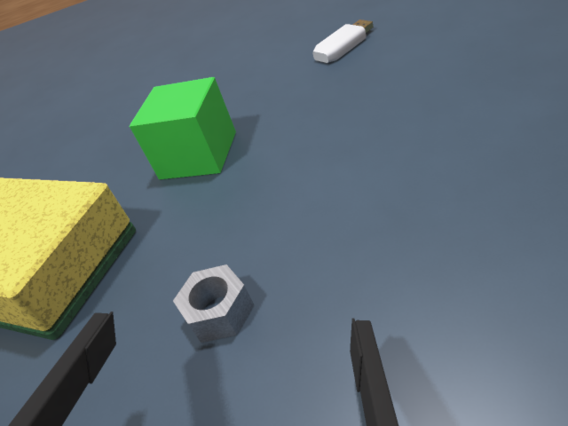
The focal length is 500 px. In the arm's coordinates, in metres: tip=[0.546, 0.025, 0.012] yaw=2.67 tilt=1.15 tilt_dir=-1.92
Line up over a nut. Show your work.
Nut: pixel (208, 291)
Where the gripper would land if lowered vertically: (258, 375)
Offset right in the picture ≈ -0.023 m
Offset up in the picture ≈ 0.038 m
Picture right, in the arm's axes = (cos(yaw), sin(yaw)) = (cos(2.67), sin(2.67)) = (-0.891, 0.454)
Picture up, in the arm's axes = (-sin(yaw), cos(yaw)) = (-0.454, -0.891)
Move = offset right × picture right + offset up × picture up = -0.023 × (-0.891, 0.454) + 0.038 × (-0.454, -0.891) = (0.003, -0.044) m
Goal = tip + move = (0.546, 0.025) + (0.003, -0.044) = (0.549, -0.019) m
Length of the move = √(0.003² + (-0.044)²) = 0.044 m
Lined up already (within 0.02 m)? 0.044 ≥ 0.02, so no
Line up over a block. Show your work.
Block: pixel (185, 129)
Where the gripper would land if lowered vertically: (258, 375)
Offset right in the picture ≈ -0.039 m
Offset up in the picture ≈ 0.125 m
Picture right, in the arm's axes = (cos(yaw), sin(yaw)) = (cos(2.67), sin(2.67)) = (-0.891, 0.454)
Picture up, in the arm's axes = (-sin(yaw), cos(yaw)) = (-0.454, -0.891)
Move = offset right × picture right + offset up × picture up = -0.039 × (-0.891, 0.454) + 0.125 × (-0.454, -0.891) = (-0.022, -0.129) m
Goal = tip + move = (0.546, 0.025) + (-0.022, -0.129) = (0.524, -0.104) m
Length of the move = √((-0.022)² + (-0.129)²) = 0.131 m
Lined up already (within 0.02 m)? 0.131 ≥ 0.02, so no
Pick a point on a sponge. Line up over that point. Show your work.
Sponge: pixel (55, 250)
Where the gripper would land if lowered vertically: (258, 375)
Offset right in the picture ≈ -0.084 m
Offset up in the picture ≈ 0.050 m
Picture right, in the arm's axes = (cos(yaw), sin(yaw)) = (cos(2.67), sin(2.67)) = (-0.891, 0.454)
Picture up, in the arm's axes = (-sin(yaw), cos(yaw)) = (-0.454, -0.891)
Move = offset right × picture right + offset up × picture up = -0.084 × (-0.891, 0.454) + 0.050 × (-0.454, -0.891) = (0.052, -0.083) m
Goal = tip + move = (0.546, 0.025) + (0.052, -0.083) = (0.598, -0.058) m
Length of the move = √(0.052² + (-0.083)²) = 0.098 m
Lined up already (within 0.02 m)? 0.098 ≥ 0.02, so no
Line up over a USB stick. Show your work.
USB stick: pixel (342, 41)
Where the gripper would land if lowered vertically: (258, 375)
Offset right in the picture ≈ 0.044 m
Offset up in the picture ≈ 0.232 m
Picture right, in the arm's axes = (cos(yaw), sin(yaw)) = (cos(2.67), sin(2.67)) = (-0.891, 0.454)
Picture up, in the arm's axes = (-sin(yaw), cos(yaw)) = (-0.454, -0.891)
Move = offset right × picture right + offset up × picture up = 0.044 × (-0.891, 0.454) + 0.232 × (-0.454, -0.891) = (-0.145, -0.187) m
Goal = tip + move = (0.546, 0.025) + (-0.145, -0.187) = (0.401, -0.162) m
Length of the move = √((-0.145)² + (-0.187)²) = 0.237 m
Lined up already (within 0.02 m)? 0.237 ≥ 0.02, so no
